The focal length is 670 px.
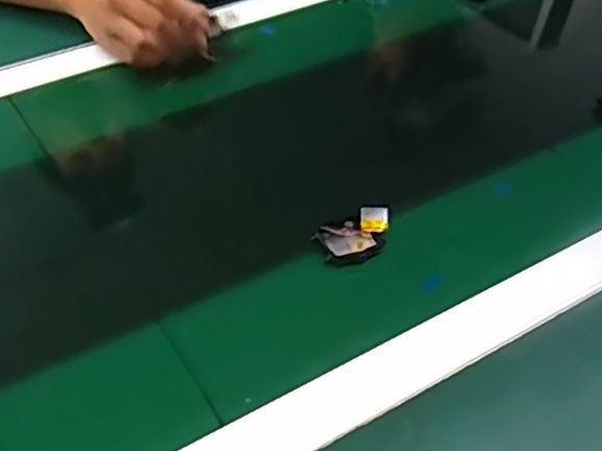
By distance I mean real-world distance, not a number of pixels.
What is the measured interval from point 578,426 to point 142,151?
0.966 metres

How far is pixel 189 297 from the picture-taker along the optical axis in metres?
1.284

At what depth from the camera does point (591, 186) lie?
0.612 meters

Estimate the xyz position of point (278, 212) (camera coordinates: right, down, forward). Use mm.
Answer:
(-46, -18, 1321)

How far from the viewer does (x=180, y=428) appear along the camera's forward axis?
50.0cm

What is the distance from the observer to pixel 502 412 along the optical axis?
1.257 feet

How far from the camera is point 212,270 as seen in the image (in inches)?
50.68

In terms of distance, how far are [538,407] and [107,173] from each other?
974 millimetres

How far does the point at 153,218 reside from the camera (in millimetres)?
1245

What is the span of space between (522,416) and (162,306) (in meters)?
0.966

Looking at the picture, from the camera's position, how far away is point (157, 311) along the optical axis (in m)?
1.267

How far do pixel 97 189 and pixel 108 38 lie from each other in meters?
0.612

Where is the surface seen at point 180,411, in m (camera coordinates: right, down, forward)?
(-0.094, 0.146, 0.501)

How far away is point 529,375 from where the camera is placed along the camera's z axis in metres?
0.399

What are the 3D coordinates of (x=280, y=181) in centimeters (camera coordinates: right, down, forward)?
(-4.4, -8.1, 136.6)

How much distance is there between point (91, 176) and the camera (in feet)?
3.965
